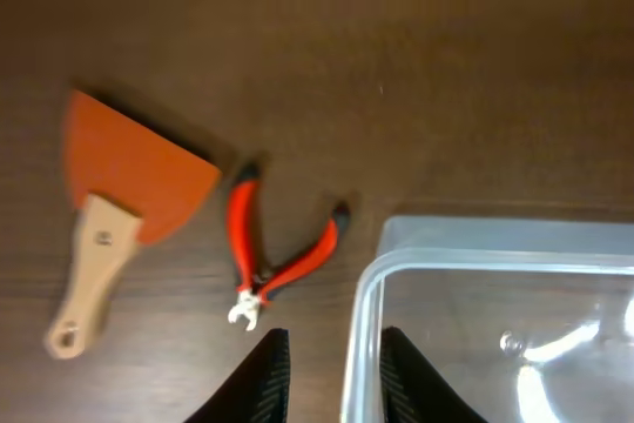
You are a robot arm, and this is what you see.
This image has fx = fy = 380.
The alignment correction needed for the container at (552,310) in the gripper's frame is 5.3 in to the right and 3.5 in down.
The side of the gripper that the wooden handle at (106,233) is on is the left.
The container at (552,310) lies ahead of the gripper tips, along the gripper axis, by 4.6 in.
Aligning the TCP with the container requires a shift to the right.
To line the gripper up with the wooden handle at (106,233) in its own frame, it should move 6.0 in to the left and 1.9 in down.
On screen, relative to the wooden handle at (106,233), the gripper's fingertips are lower.
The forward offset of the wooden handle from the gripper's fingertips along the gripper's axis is 5.7 in.
